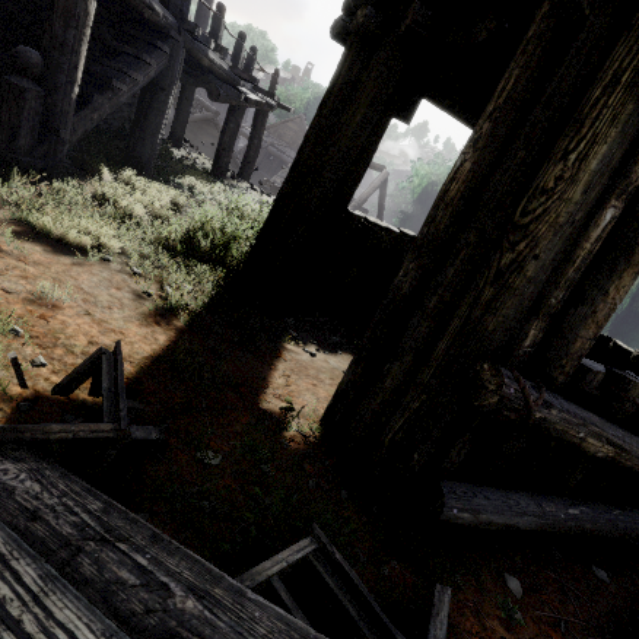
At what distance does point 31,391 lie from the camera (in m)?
2.23

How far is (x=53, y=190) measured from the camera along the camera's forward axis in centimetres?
506

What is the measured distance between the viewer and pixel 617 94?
2019 mm

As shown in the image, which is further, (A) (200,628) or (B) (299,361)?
(B) (299,361)

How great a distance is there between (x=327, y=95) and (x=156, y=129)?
159 inches

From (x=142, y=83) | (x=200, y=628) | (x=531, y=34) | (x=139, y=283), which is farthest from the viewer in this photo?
(x=142, y=83)

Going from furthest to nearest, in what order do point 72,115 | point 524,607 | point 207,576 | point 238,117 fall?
point 238,117, point 72,115, point 524,607, point 207,576

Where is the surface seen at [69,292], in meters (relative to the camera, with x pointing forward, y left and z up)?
(3.10, 1.66, 0.18)

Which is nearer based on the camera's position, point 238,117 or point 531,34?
point 531,34

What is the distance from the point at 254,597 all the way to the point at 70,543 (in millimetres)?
547

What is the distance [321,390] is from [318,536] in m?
1.87

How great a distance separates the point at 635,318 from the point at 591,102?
3341cm

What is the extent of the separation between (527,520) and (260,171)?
4512 centimetres

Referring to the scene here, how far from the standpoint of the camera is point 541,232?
2178mm

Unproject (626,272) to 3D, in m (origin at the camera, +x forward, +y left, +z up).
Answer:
(2.38, -1.56, 0.24)

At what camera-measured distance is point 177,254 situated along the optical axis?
4.87m

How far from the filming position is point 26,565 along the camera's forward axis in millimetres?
1100

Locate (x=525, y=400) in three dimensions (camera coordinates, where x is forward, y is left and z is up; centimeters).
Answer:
(219, -97, -38)

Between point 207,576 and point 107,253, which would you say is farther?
point 107,253

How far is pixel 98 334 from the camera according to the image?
2938 mm

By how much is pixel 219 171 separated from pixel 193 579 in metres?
12.3

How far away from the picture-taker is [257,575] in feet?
4.89

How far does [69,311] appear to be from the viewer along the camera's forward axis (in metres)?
3.04
